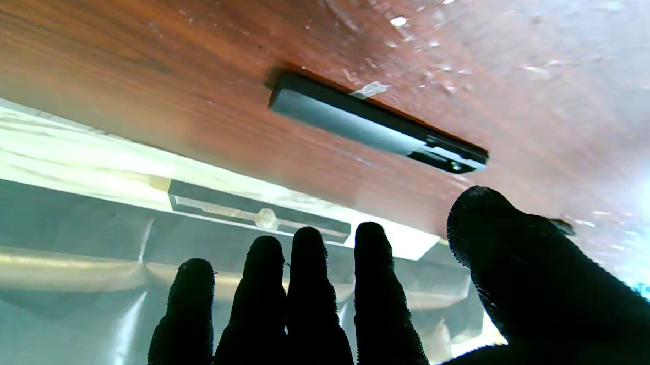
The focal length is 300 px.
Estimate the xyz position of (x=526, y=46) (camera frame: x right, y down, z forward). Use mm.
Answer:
(74, -50, 115)

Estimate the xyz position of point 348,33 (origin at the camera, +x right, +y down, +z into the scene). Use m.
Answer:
(0.010, -0.062, 0.127)

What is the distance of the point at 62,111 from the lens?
1.191 feet

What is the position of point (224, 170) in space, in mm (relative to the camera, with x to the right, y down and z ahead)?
(-172, -20, 510)

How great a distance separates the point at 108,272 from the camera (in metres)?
0.41

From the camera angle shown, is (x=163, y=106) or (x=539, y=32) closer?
(x=539, y=32)

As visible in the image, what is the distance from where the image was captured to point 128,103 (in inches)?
10.84

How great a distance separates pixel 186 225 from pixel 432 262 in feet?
2.29

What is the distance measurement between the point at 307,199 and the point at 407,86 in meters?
0.46

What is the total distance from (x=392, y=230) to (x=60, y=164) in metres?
0.64

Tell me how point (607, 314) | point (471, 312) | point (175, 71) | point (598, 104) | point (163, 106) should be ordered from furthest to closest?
point (471, 312)
point (163, 106)
point (175, 71)
point (598, 104)
point (607, 314)

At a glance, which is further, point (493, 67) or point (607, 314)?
point (493, 67)

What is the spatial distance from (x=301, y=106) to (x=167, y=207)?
0.38m

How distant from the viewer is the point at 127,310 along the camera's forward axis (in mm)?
422

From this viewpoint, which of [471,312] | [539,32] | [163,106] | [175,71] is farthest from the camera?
[471,312]

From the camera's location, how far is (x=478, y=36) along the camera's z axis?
0.11 metres

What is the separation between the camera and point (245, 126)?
0.881ft

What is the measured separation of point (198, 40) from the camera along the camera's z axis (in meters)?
0.15

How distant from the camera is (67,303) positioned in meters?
0.38

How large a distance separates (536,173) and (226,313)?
48.7 cm

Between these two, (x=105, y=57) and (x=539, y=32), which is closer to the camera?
(x=539, y=32)

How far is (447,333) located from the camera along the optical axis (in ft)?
3.16

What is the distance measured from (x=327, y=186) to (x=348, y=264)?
0.29 meters
